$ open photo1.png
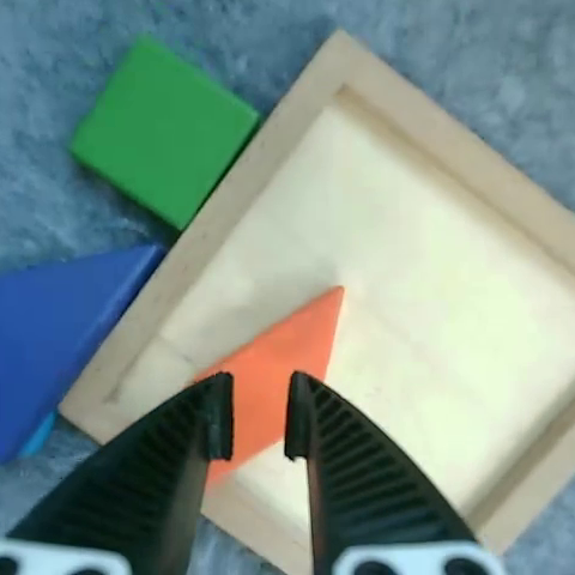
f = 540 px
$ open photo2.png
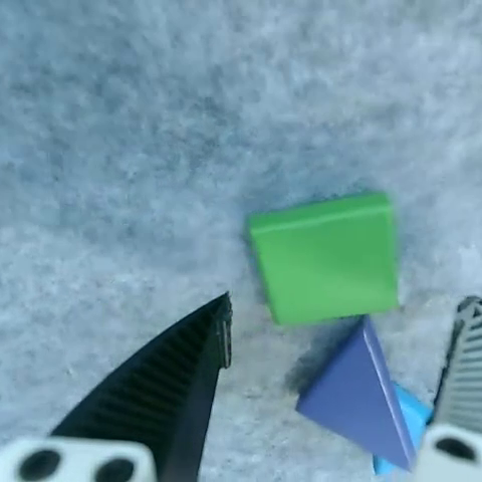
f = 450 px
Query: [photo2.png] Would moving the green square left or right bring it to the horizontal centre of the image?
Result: left
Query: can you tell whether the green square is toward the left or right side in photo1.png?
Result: left
